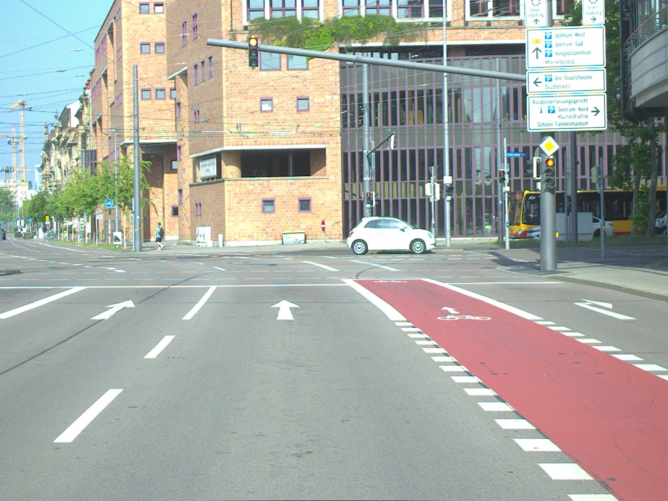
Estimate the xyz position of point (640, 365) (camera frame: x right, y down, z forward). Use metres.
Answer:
(3.25, 1.20, 15.19)

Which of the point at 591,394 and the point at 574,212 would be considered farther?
the point at 574,212

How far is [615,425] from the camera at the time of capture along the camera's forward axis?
35.2 ft

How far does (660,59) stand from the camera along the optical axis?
40.1m

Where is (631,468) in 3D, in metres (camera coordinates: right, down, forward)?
(1.85, 1.35, 8.93)

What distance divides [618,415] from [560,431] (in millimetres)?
1048

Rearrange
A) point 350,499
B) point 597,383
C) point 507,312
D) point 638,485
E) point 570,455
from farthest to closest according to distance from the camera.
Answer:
point 507,312 → point 597,383 → point 570,455 → point 638,485 → point 350,499

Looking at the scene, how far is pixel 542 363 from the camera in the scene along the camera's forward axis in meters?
15.3

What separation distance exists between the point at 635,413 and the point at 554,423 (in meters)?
0.90

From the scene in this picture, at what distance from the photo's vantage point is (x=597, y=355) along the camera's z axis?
53.4 feet

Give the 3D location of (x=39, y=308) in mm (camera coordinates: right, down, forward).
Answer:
(-4882, 961, 23648)

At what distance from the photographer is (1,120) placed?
38.0 metres

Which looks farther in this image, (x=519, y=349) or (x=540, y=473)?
(x=519, y=349)

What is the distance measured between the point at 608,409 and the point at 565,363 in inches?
143

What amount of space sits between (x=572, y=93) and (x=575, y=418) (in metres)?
30.2

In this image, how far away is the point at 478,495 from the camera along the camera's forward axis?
8.01 m

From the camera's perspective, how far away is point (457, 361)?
51.0 ft

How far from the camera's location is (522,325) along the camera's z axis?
66.8ft

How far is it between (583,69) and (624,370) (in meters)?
26.8

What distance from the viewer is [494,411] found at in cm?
1158

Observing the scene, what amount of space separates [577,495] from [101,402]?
504cm

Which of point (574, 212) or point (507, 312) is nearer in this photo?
point (507, 312)

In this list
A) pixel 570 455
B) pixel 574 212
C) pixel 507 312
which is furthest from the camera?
pixel 574 212
